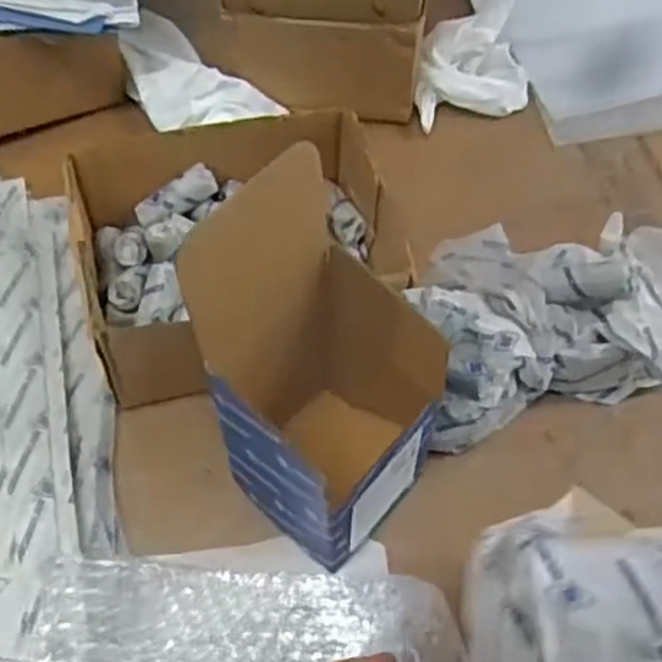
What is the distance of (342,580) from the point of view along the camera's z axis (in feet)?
1.600

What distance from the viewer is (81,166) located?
57.9 centimetres

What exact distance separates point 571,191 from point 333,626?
0.396 metres

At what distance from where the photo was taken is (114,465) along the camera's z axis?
52.5 centimetres

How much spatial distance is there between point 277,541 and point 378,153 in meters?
0.341

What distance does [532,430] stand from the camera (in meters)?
0.552

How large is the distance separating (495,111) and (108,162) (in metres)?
0.310

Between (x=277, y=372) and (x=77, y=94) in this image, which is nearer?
(x=277, y=372)

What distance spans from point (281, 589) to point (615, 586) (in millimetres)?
231

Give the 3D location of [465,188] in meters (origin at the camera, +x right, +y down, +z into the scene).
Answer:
(0.110, -0.117, 0.689)

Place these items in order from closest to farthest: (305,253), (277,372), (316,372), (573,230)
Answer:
(305,253), (277,372), (316,372), (573,230)

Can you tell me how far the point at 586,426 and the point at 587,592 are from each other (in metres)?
0.265

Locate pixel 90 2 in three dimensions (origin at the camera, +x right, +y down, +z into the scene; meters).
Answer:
(-0.167, -0.228, 0.588)

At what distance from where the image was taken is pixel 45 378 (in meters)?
0.533

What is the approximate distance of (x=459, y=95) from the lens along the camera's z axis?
67.8 cm

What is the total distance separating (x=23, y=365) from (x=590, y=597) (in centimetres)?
38.4

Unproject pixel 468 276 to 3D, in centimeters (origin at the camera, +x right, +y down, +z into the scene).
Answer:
(8.6, -3.4, 52.5)

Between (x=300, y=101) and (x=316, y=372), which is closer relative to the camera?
(x=316, y=372)

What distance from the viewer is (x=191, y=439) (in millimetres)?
554

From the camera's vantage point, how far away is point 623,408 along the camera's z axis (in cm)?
56.4

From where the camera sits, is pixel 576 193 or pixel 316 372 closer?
pixel 316 372

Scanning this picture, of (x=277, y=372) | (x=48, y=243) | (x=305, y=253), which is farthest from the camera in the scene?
(x=48, y=243)

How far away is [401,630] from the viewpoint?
46.3 cm
